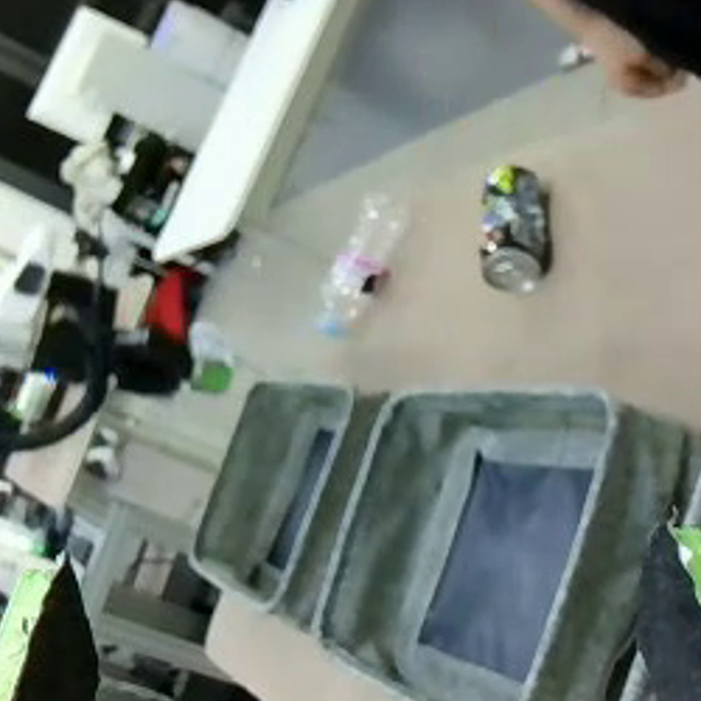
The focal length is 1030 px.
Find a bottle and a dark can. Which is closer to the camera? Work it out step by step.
Bottle: at (357, 276), depth ≈ 115.4 cm
Dark can: at (514, 200), depth ≈ 89.3 cm
Depths: 89.3 < 115.4
Closer: dark can
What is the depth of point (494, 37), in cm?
338.3
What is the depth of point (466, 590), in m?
0.76
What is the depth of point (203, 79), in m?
4.23
